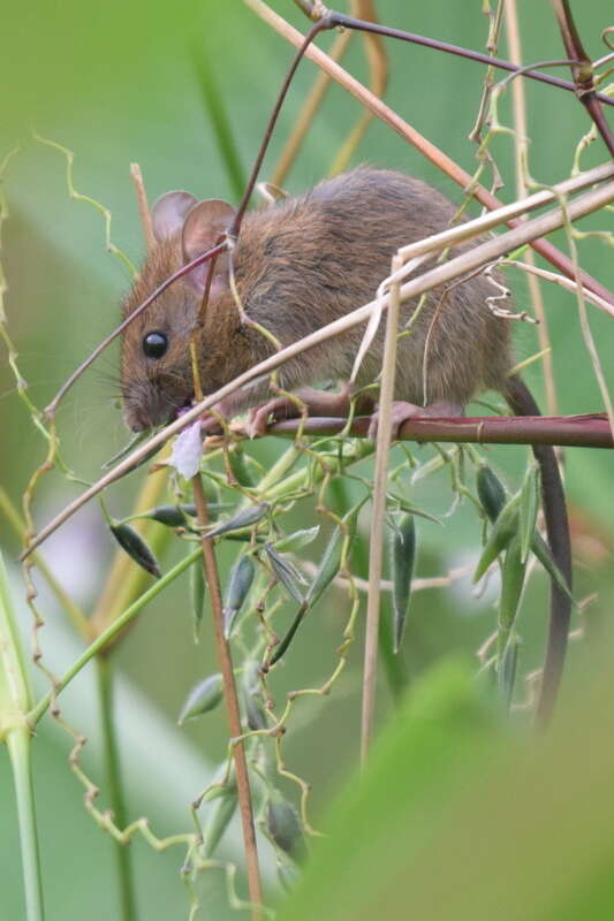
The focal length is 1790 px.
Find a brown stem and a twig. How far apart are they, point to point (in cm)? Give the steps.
Brown stem: at (230, 702), depth ≈ 32.6 cm
Twig: at (378, 515), depth ≈ 26.8 cm
Gap across the image ≈ 4.4 cm
Depth gap = 32.6 - 26.8 = 5.8 cm
Straight-line distance = sqrt(gap across the image^2 + depth gap^2) = sqrt(4.4^2 + 5.8^2) = 7.3 cm
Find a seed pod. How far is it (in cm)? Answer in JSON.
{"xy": [321, 576], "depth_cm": 33.2}
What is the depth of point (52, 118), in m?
0.155
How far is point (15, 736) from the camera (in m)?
0.346
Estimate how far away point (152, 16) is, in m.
0.151
